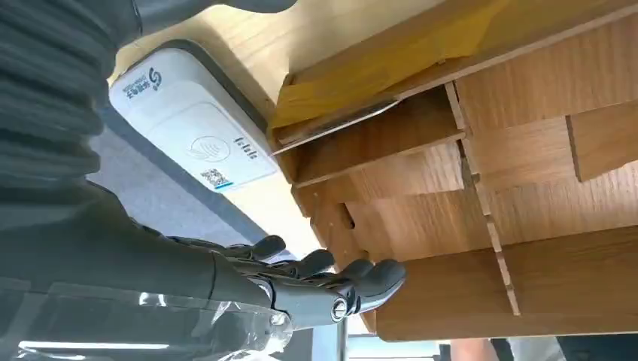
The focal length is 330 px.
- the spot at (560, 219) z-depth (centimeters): 22
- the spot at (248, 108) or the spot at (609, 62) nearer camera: spot at (609, 62)
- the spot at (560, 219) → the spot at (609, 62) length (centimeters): 11
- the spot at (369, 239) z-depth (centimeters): 27
